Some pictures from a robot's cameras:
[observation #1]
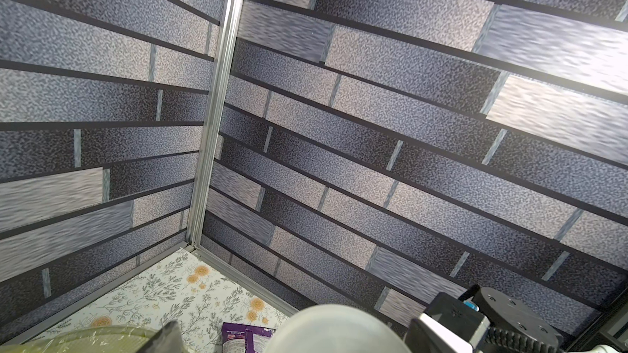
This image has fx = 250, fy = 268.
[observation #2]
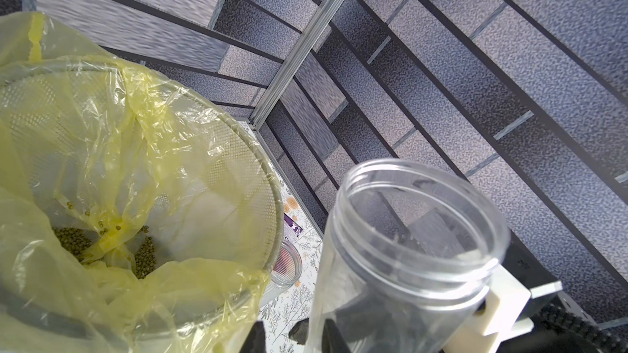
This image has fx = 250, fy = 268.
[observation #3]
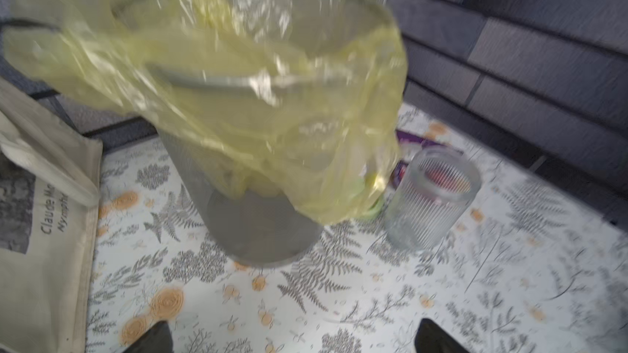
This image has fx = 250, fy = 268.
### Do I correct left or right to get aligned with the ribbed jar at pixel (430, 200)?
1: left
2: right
2

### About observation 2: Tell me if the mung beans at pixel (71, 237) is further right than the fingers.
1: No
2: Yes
1

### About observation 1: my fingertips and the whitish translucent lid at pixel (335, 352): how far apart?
19 mm

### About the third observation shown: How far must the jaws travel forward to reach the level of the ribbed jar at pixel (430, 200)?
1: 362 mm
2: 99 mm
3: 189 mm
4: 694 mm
3

